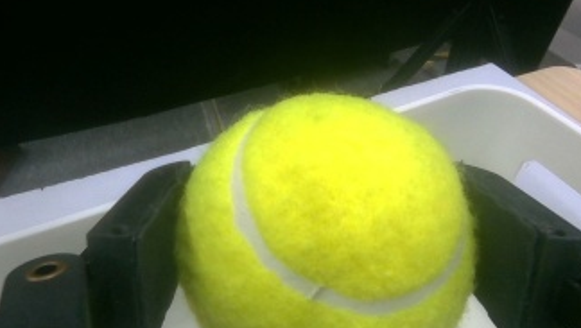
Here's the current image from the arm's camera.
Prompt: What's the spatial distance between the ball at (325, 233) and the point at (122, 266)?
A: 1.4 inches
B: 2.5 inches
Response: A: 1.4 inches

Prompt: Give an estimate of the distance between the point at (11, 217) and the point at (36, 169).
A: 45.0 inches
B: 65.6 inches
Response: A: 45.0 inches

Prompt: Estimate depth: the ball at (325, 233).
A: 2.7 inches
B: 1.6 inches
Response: A: 2.7 inches

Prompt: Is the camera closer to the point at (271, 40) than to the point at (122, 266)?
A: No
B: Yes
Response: A: No

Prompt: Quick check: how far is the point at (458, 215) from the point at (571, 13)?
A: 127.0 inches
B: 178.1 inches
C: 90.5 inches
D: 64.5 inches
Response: C: 90.5 inches

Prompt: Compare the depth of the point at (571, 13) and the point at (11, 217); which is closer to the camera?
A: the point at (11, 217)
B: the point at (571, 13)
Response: A: the point at (11, 217)

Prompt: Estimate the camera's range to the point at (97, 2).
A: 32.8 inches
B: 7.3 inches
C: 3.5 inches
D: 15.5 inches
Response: A: 32.8 inches

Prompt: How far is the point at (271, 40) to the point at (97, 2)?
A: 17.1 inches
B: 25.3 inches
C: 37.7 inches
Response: A: 17.1 inches

